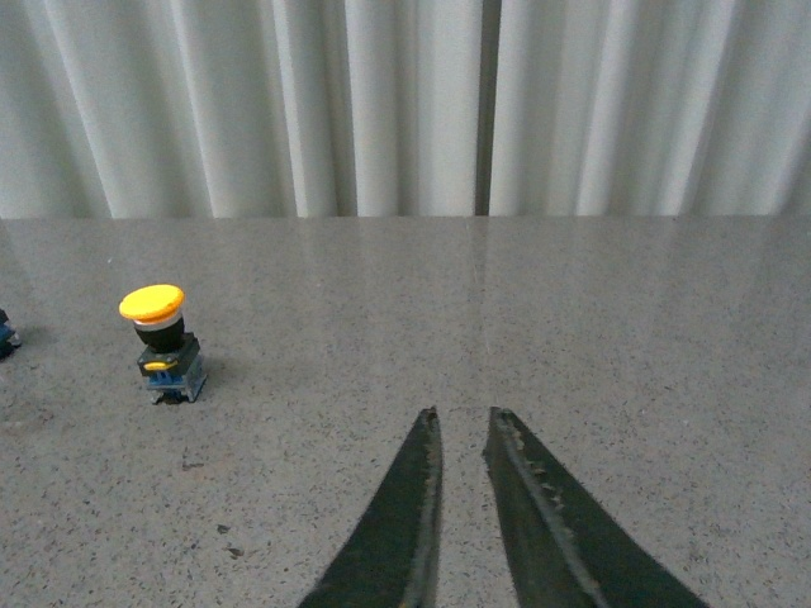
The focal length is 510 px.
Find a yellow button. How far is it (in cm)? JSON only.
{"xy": [150, 304], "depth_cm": 31.5}
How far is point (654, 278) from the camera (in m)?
0.52
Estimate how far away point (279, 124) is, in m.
0.67
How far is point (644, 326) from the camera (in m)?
0.44
